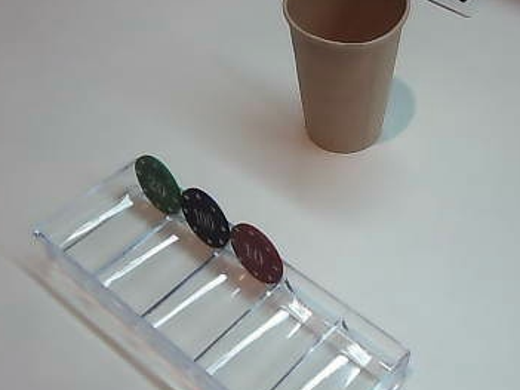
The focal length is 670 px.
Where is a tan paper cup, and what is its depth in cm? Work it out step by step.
Location: (345, 58)
Opposite edges: (293, 48), (393, 71)
Size in pixels = sqrt((393 - 293)**2 + (71 - 48)**2) = 103 px
Actual size ~ 6.0 cm
Distance = focal length * actual size / size in pixels = 670 * 6.0 / 103 = 39.0 cm
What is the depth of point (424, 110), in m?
0.471
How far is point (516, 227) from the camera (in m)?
0.406
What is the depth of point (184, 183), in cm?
43.0
